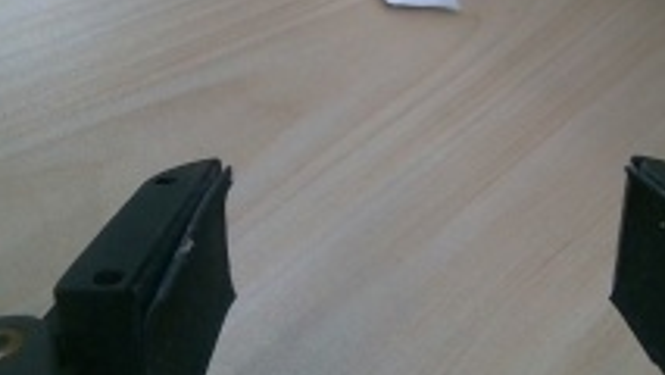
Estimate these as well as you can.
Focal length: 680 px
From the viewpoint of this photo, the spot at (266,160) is 17.6 centimetres away.
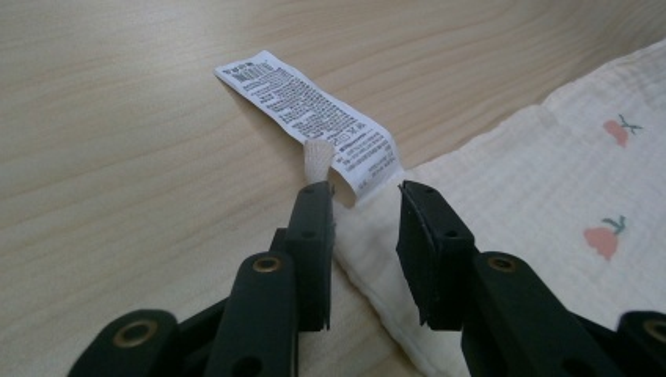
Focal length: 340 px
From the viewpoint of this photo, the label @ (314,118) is 14.3 centimetres away.
